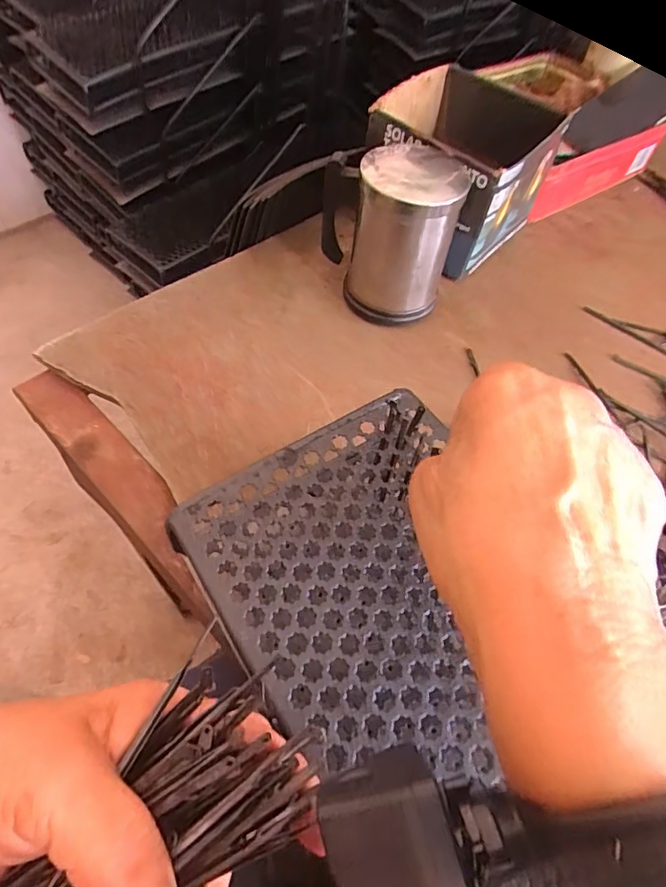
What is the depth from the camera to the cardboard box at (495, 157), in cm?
46.5
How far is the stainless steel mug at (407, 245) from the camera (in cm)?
41.0
